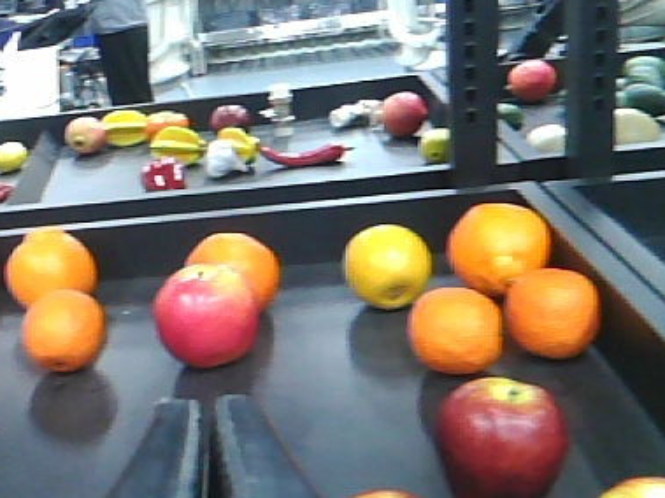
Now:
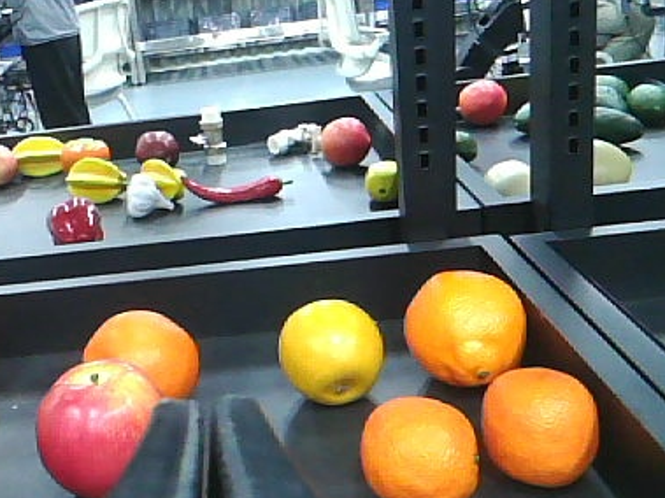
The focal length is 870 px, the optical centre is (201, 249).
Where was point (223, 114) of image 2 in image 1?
[291, 91]
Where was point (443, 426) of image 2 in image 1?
[473, 305]
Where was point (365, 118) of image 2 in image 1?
[422, 92]
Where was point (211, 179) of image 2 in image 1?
[280, 147]
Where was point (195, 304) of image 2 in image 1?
[274, 231]
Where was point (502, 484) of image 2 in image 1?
[520, 356]
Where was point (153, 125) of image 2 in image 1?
[227, 100]
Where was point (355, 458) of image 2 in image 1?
[404, 339]
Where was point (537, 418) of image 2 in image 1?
[549, 301]
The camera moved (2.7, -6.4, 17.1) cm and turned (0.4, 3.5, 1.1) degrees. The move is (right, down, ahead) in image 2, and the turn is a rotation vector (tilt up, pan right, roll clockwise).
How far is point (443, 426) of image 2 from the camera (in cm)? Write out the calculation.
Match in image 1: (473, 305)
Lens distortion: small
Corrected for the turn = (473, 305) rotated by (-0.4, -3.5, -1.1) degrees = (417, 305)
Shift in y = 305 - 426 = -121 px
Pixels from centre = 305 - 249 = 56 px
Depth = (focal length * move down - pixels from centre * move ahead) / shift = (870 * (-6.4) - 56 * 17.1) / (-121) = (-5568 - 957.6) / (-121) = -6525.6 / (-121) = 53.9 cm
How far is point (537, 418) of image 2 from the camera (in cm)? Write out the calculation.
Match in image 1: (549, 301)
Lens distortion: small
Corrected for the turn = (549, 301) rotated by (-0.4, -3.5, -1.1) degrees = (490, 300)
Shift in y = 300 - 418 = -118 px
Pixels from centre = 300 - 249 = 51 px
Depth = (focal length * move down - pixels from centre * move ahead) / shift = (870 * (-6.4) - 51 * 17.1) / (-118) = (-5568 - 872.1) / (-118) = -6440.1 / (-118) = 54.6 cm
